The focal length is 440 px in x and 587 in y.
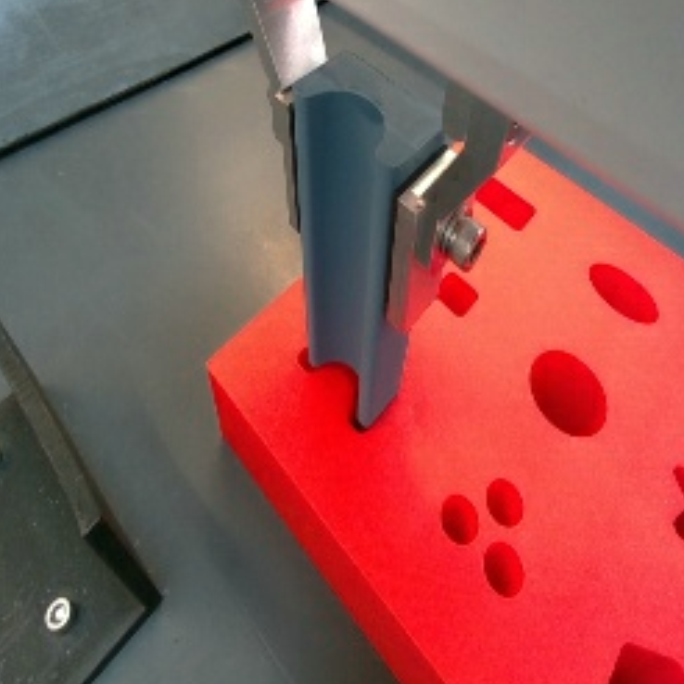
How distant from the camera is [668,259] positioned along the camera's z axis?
24.7 cm

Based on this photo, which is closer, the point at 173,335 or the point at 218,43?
the point at 173,335

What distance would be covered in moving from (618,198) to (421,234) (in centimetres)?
32.3

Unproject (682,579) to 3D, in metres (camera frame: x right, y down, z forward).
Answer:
(0.129, 0.067, 0.164)

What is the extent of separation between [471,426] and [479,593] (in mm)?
51

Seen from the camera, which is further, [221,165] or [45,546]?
[221,165]

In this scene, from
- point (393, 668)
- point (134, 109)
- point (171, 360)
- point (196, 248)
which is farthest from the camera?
point (134, 109)

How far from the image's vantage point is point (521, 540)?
0.544 feet

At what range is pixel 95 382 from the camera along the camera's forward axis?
9.43 inches

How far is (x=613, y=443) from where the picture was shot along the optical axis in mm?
188

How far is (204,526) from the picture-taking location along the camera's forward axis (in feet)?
0.684

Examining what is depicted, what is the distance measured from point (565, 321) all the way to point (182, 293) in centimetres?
22.1

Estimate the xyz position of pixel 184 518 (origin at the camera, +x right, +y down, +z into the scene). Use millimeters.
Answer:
(-76, 64, 209)

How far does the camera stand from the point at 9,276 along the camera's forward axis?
0.268m

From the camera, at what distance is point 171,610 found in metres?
0.191

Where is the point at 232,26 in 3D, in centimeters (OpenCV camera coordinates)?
(-10.6, -22.9, 41.4)

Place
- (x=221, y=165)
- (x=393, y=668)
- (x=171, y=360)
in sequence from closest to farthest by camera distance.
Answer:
1. (x=393, y=668)
2. (x=171, y=360)
3. (x=221, y=165)

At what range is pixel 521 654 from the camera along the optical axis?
148 mm

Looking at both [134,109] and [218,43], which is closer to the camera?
[134,109]

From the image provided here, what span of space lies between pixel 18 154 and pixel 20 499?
224mm

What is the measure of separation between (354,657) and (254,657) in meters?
0.043

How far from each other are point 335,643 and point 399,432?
76 millimetres

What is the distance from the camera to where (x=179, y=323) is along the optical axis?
10.32 inches
